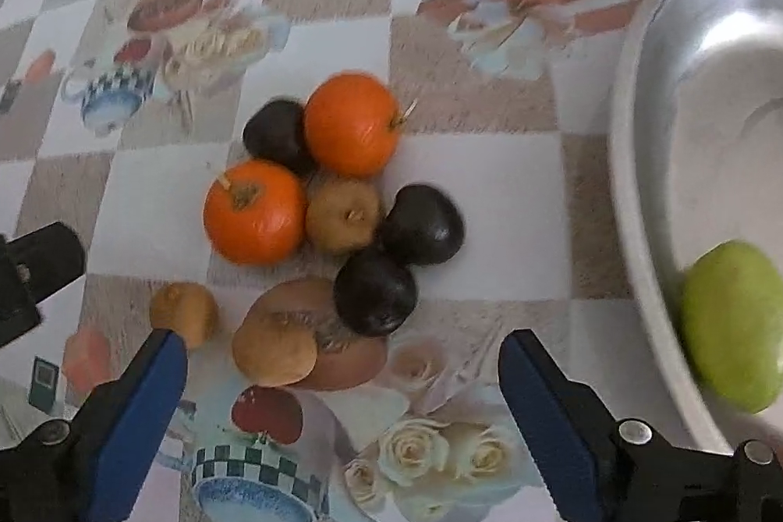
If the camera swivels sideways, in which direction, left or right, is the green fruit seen at (737, 318) lost before it is ever centred? left
If the small orange seen at (256, 205) and the green fruit seen at (737, 318) swapped places, on which side of the small orange seen at (256, 205) would the green fruit seen at (737, 318) then be in the image, left or right? left
Suppose both were swapped for identical balls at the same spots. Which ball would appear tinier, the green fruit seen at (737, 318) or the small orange seen at (256, 205)? the small orange
Is the sign of range_to(the green fruit seen at (737, 318)) minus range_to(the small orange seen at (256, 205)) positive or negative? negative
